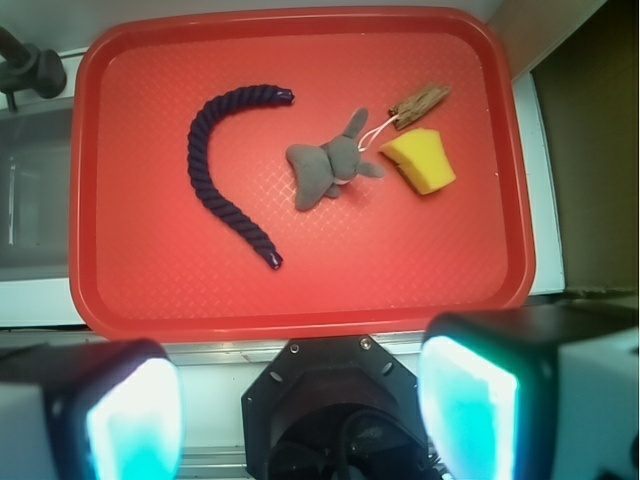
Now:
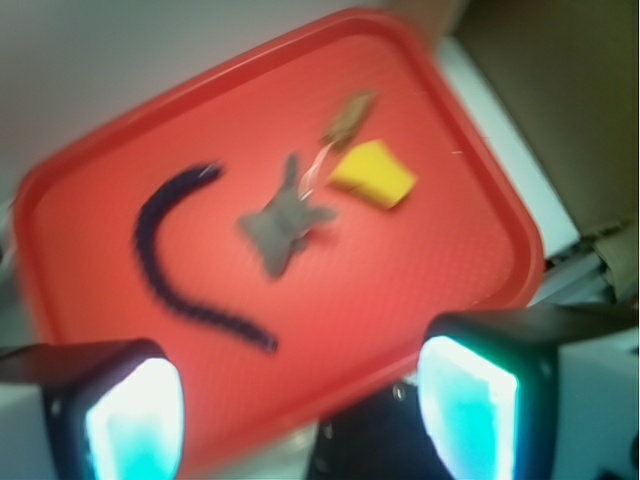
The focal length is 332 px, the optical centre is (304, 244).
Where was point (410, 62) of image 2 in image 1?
[490, 81]
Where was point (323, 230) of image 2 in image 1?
[360, 188]
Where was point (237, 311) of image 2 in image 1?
[256, 225]
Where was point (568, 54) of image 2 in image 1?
[623, 130]
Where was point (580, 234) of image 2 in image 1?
[566, 288]
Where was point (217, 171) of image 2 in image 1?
[286, 99]
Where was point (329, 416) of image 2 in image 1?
[299, 337]
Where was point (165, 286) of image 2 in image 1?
[202, 177]
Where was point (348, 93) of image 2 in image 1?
[427, 83]
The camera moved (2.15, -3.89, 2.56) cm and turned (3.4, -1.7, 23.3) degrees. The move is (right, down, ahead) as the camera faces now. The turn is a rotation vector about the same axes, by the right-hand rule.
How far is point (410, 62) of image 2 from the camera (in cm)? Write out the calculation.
Match in image 1: (490, 81)
Lens distortion: too large to triangulate
Estimated depth: about 29.4 cm
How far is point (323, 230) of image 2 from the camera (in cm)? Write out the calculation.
Match in image 1: (360, 188)
Lens distortion: small
Without the rotation = (360, 188) rotated by (-3.4, 1.7, -23.3) degrees = (347, 188)
Disparity in y = 188 - 230 = -42 px
Pixels from centre = 188 - 244 = -56 px
Depth = (focal length * move down - pixels from centre * move ahead) / disparity = (332 * (-3.89) - (-56) * 2.56) / (-42) = (-1291.48 - (-143.36)) / (-42) = -1148.12 / (-42) = 27.3 cm
